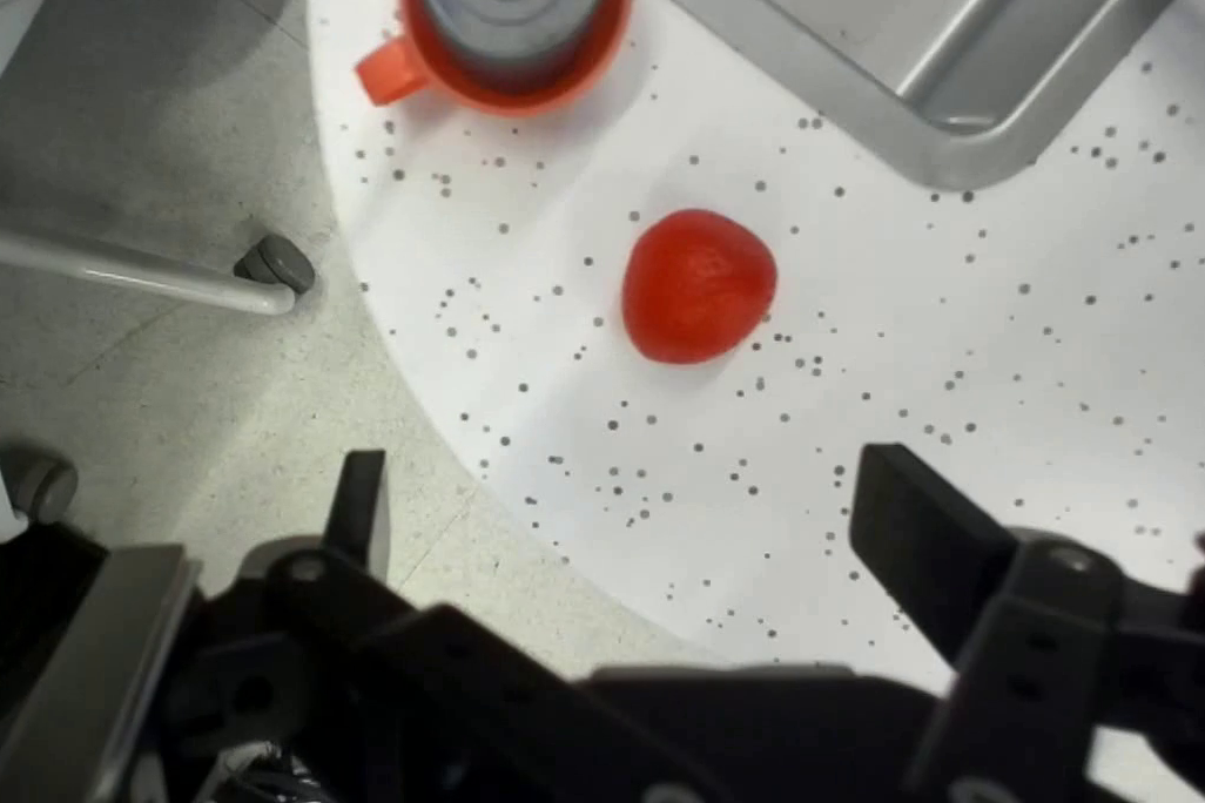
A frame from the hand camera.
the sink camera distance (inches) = 10
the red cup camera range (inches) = 9
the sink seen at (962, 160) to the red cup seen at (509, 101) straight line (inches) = 5
